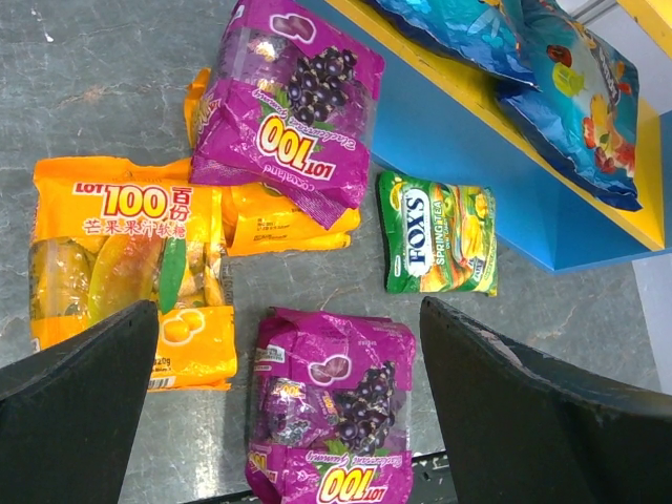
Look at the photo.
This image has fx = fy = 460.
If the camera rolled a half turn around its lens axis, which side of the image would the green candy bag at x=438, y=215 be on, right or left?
Left.
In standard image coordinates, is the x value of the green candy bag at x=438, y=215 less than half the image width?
No.
